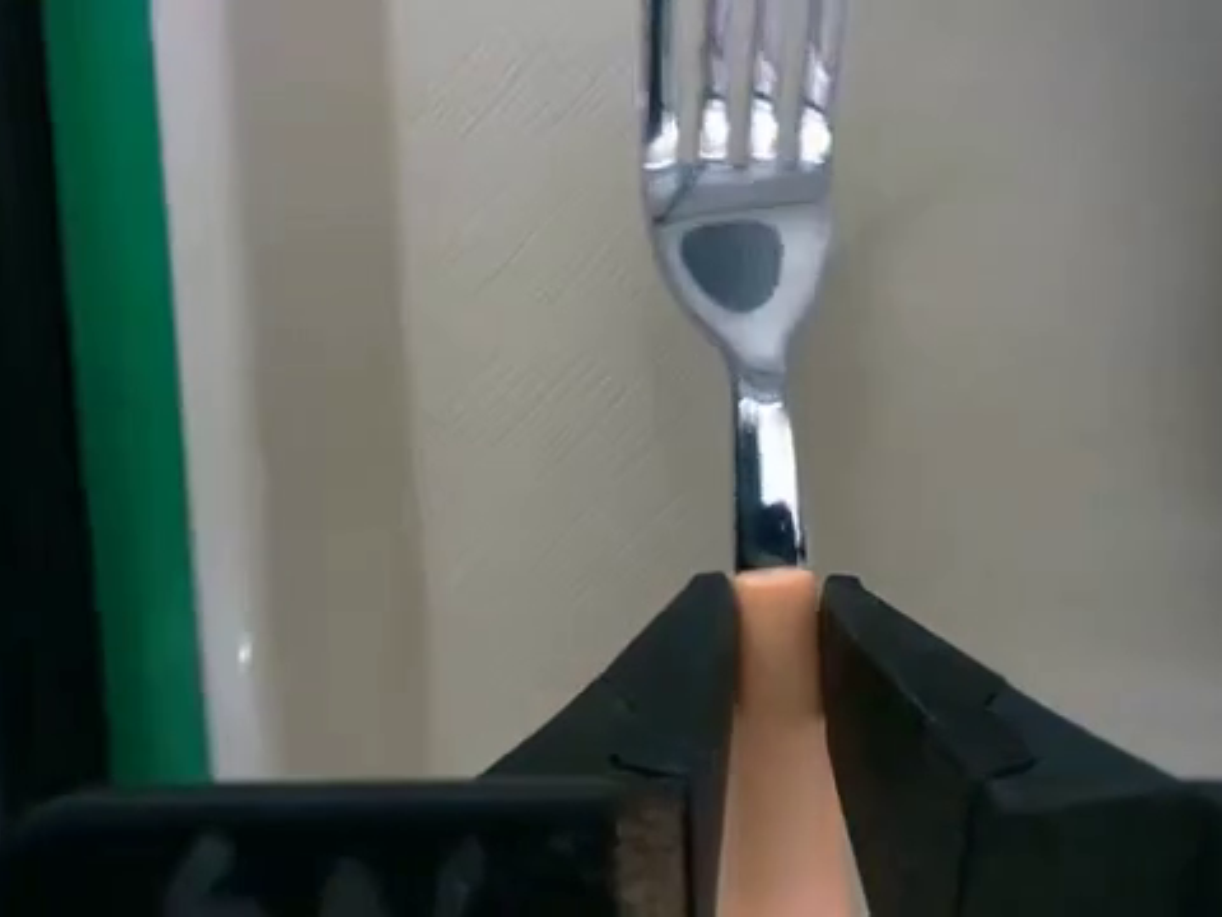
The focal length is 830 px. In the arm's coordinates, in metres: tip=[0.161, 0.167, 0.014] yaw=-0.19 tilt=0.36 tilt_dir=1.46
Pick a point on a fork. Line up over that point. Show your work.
Fork: at (734, 154)
Spot straight below the gripper: (775, 611)
Error right in the image ≈ -0.006 m
Error up in the image ≈ 0.061 m
Image right, in the arm's axes = (cos(yaw), sin(yaw)) = (cos(-0.19), sin(-0.19)) = (0.982, -0.189)
Image up, in the arm's axes = (-sin(yaw), cos(yaw)) = (0.189, 0.982)
Move = error right * image right + error up * image up = -0.006 * (0.982, -0.189) + 0.061 * (0.189, 0.982) = (0.006, 0.061) m
New position = tip + move = (0.161, 0.167) + (0.006, 0.061) = (0.167, 0.228) m
Length of the move = sqrt(0.006^2 + 0.061^2) = 0.061 m
Lined up before moving (within 0.02 m)? 0.061 >= 0.02, so no
